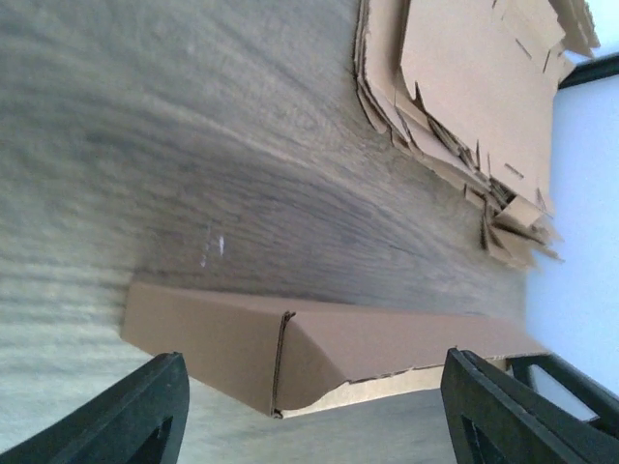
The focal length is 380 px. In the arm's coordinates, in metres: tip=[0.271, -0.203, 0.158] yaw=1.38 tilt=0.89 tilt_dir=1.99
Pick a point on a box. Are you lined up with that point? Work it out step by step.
Box: pixel (291, 358)
Going straight down, the gripper lands at: (114, 307)
Gap right in the image ≈ 0.007 m
Gap up in the image ≈ -0.001 m
Image right, in the arm's axes = (cos(yaw), sin(yaw)) = (cos(1.38), sin(1.38)) = (0.190, 0.982)
Image up, in the arm's axes = (-sin(yaw), cos(yaw)) = (-0.982, 0.190)
Move = gap right × image right + gap up × image up = 0.007 × (0.190, 0.982) + (-0.001) × (-0.982, 0.190) = (0.002, 0.007) m
Goal = tip + move = (0.271, -0.203) + (0.002, 0.007) = (0.273, -0.196) m
Distance to move = √(0.002² + 0.007²) = 0.007 m
Lined up (within 0.02 m)? 0.007 < 0.02, so yes
